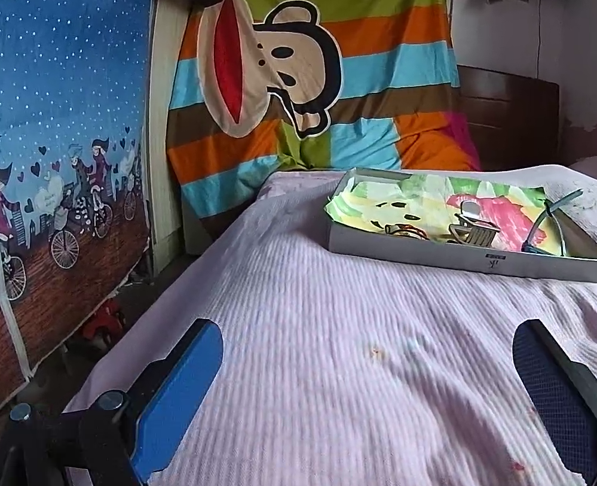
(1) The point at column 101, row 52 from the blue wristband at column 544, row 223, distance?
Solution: Around 107.0 centimeters, point to point.
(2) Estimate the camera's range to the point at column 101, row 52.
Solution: Somewhere near 77.2 centimeters.
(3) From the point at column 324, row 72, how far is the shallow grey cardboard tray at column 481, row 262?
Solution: That's roughly 138.5 centimeters.
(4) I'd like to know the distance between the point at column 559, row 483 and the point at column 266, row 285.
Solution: About 25.0 centimeters apart.
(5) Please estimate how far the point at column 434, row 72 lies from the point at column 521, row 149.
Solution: I'd say 64.4 centimeters.
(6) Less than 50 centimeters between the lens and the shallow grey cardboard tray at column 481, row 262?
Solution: Yes
